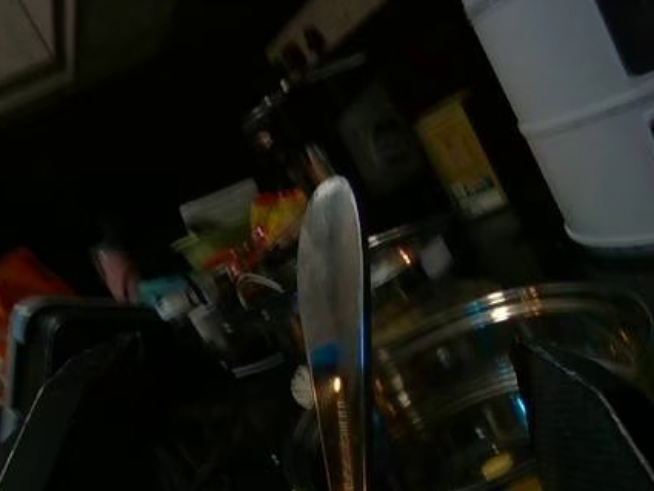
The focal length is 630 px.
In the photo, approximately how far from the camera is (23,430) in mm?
71

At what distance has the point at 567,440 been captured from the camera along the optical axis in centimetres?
9.1

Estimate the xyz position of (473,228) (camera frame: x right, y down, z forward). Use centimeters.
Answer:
(17.8, -2.1, 77.8)

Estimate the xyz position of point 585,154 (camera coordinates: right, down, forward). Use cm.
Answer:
(18.5, -6.5, 46.3)

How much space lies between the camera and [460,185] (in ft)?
2.65

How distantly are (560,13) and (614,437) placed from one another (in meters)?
0.41

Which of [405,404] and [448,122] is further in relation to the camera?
[448,122]

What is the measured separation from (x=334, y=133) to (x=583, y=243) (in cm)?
33.8

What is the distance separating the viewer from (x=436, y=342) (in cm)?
33.5

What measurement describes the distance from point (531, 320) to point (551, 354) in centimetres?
22.1

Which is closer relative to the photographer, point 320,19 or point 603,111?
point 603,111

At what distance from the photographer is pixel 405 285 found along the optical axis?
0.47 metres

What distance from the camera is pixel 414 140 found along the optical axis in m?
0.81

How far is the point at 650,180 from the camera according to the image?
1.429 feet

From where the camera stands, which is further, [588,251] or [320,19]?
[320,19]

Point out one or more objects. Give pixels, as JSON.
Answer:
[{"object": "handle", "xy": [334, 323]}]

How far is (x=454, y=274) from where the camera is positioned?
0.49m

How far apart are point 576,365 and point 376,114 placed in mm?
699
